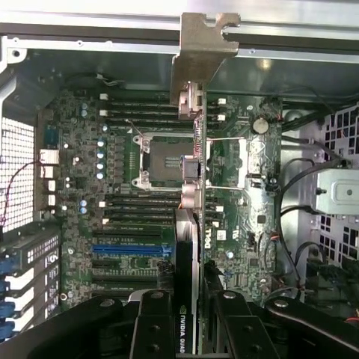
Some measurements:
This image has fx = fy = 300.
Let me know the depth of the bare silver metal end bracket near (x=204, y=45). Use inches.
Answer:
4.6 in
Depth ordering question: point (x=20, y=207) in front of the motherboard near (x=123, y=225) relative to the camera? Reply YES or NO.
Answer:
YES
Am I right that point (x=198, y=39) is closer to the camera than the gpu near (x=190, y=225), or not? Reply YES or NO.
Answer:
YES
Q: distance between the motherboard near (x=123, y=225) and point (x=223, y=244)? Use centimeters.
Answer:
13.3 cm
